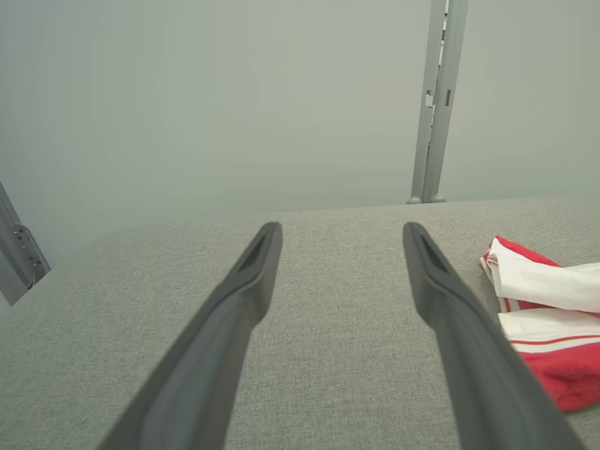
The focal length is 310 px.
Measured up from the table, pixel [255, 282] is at 15.5 cm.
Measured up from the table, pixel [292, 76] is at 17.0 cm.
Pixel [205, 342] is 15.3 cm above the table.
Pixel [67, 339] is 0.0 cm above the table.
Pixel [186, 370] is 15.3 cm above the table.
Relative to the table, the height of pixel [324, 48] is 21.9 cm.
